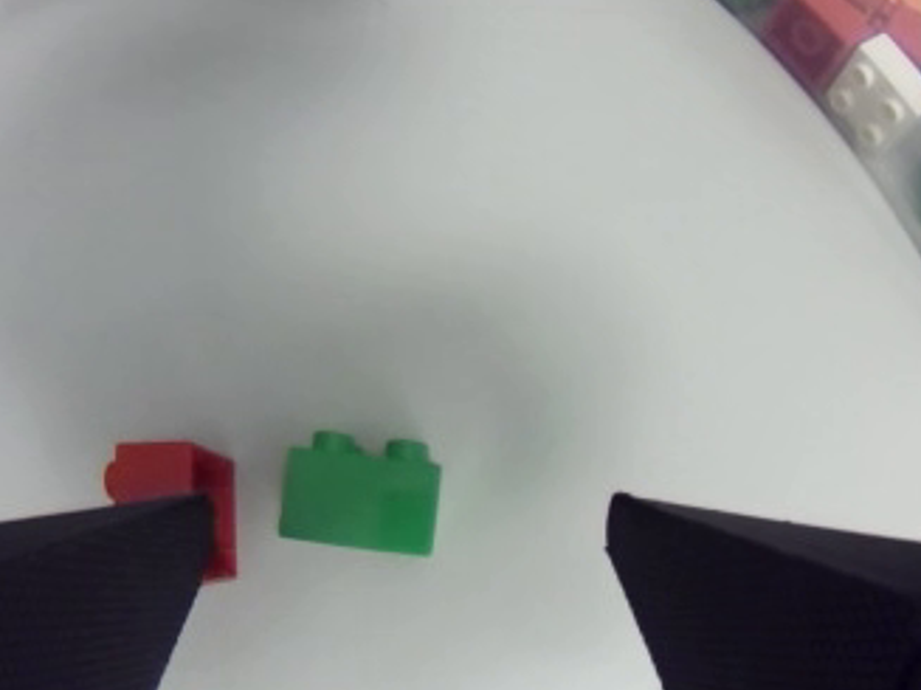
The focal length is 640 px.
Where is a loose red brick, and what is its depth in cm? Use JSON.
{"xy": [170, 474], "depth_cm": 12.8}
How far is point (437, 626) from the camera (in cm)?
14.6
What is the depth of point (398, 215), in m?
0.180
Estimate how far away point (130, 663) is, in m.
0.076
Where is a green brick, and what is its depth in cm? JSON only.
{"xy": [361, 491], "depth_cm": 12.6}
